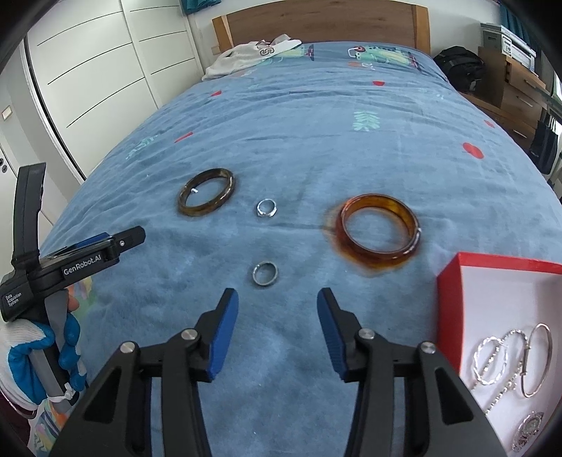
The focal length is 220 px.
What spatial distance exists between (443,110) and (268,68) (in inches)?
31.24

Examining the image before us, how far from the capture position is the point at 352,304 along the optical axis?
0.14 meters

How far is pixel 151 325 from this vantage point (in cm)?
15.9

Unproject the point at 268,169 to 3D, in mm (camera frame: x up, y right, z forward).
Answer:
(79, -11, 245)

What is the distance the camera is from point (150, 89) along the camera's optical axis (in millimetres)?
979

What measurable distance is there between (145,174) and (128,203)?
0.07 meters

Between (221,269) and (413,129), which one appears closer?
(221,269)

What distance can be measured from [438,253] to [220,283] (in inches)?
7.18

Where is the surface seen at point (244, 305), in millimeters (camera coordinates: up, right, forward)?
(-51, -25, 155)

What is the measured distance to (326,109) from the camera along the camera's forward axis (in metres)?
0.35

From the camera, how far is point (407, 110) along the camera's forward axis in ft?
1.07

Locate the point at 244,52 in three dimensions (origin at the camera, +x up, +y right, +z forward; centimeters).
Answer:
(108.2, -19.4, 90.8)

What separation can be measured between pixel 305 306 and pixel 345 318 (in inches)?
2.43

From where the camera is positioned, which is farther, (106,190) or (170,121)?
(170,121)

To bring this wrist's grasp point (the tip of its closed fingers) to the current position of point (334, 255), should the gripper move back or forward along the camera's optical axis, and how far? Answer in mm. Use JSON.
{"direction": "forward", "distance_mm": 34}

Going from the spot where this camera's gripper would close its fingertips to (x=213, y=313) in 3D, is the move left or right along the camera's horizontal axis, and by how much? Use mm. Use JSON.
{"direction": "left", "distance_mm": 31}

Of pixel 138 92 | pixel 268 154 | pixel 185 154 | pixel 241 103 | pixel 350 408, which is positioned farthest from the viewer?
pixel 138 92

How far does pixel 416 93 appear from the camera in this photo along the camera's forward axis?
15.81 inches

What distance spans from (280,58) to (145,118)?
2.955 feet

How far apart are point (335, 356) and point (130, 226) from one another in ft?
0.92

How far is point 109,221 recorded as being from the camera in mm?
262

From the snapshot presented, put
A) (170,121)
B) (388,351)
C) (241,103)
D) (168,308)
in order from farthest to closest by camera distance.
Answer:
1. (170,121)
2. (241,103)
3. (168,308)
4. (388,351)

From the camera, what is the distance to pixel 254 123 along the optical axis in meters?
0.35

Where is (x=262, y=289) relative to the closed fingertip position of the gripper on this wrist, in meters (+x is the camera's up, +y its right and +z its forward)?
(-0.003, -0.013, 0.031)

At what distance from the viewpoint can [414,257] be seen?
145 mm

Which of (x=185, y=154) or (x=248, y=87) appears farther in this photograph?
(x=248, y=87)

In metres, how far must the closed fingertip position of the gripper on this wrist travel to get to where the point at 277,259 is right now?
0.05
